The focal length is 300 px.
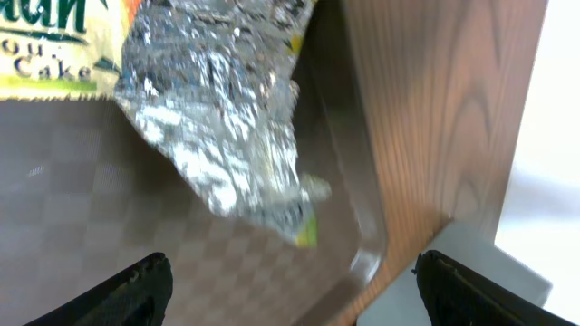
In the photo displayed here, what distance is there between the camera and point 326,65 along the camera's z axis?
138 millimetres

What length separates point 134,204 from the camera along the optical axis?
0.384ft

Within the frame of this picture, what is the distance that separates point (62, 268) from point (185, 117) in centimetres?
8.0

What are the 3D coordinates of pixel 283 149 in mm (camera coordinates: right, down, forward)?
(-3, -5, 108)

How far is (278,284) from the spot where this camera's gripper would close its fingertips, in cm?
11.2

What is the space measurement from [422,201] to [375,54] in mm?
165

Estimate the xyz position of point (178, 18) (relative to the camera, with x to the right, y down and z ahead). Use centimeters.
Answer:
(-3.5, -4.5, 9.0)

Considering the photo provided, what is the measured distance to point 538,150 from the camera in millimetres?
331

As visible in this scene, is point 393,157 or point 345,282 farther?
point 345,282

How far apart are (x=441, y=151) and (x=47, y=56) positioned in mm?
258

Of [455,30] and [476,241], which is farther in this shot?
[476,241]

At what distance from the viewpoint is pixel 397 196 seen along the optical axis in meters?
0.24

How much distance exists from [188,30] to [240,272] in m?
0.13

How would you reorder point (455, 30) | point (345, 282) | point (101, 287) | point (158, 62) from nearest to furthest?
point (101, 287) < point (158, 62) < point (455, 30) < point (345, 282)

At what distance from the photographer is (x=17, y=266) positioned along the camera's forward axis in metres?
0.10

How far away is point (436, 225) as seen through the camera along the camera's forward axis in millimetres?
315

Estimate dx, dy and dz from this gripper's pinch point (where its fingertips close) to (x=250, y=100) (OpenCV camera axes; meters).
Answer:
(-0.013, -0.055, 0.006)

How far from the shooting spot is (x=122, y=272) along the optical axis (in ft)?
0.25

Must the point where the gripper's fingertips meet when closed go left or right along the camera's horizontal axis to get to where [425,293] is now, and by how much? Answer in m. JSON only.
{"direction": "right", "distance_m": 0.043}

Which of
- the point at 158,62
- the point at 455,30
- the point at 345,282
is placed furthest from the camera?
the point at 345,282

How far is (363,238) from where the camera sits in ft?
0.76

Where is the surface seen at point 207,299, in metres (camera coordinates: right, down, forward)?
(-0.048, 0.076, 0.164)

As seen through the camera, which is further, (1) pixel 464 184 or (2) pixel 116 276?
(1) pixel 464 184

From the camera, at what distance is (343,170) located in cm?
18.1

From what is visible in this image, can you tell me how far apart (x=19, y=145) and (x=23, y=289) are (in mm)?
57

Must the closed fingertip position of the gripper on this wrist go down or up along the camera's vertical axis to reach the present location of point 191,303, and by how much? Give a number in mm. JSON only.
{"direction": "down", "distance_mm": 43}
